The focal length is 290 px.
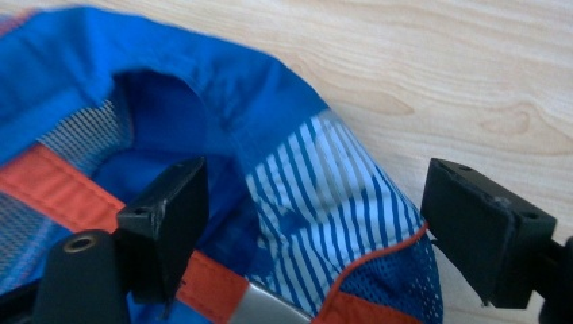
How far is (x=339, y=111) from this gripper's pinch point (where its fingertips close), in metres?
0.040

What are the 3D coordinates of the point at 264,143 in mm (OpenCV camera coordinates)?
(-6, -5, 87)

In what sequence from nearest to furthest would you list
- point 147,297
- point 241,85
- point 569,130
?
1. point 147,297
2. point 241,85
3. point 569,130

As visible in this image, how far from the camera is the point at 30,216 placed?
0.101 metres

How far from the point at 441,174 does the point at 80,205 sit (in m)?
0.100

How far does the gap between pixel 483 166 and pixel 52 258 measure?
0.469 feet

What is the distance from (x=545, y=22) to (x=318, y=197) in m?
0.161

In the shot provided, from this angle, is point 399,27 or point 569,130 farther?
point 399,27

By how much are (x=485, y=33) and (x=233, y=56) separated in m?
0.136

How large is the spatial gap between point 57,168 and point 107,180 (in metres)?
0.016

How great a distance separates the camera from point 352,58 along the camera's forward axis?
147mm

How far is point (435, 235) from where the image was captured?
88 millimetres

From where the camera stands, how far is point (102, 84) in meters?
0.090

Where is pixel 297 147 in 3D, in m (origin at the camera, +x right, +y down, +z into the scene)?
(0.004, -0.004, 0.086)

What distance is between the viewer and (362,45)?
15.0 cm

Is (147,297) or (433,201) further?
(433,201)

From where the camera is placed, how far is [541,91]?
134 millimetres

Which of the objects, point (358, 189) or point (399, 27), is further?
point (399, 27)

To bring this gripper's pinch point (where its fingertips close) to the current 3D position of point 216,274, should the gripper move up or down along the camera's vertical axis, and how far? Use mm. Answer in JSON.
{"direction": "down", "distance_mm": 24}

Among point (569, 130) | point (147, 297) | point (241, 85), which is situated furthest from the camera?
point (569, 130)

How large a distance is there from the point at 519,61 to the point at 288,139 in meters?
0.132

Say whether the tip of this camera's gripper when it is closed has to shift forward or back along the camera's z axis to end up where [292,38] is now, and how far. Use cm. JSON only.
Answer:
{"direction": "forward", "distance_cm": 4.1}

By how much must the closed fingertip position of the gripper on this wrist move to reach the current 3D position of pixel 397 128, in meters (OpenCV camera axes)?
(0.041, -0.021, 0.017)

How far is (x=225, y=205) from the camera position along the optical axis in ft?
0.326

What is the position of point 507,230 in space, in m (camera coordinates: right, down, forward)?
(0.047, 0.015, 0.062)

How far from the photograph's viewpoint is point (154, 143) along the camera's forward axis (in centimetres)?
10.9

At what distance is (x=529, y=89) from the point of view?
13.5cm
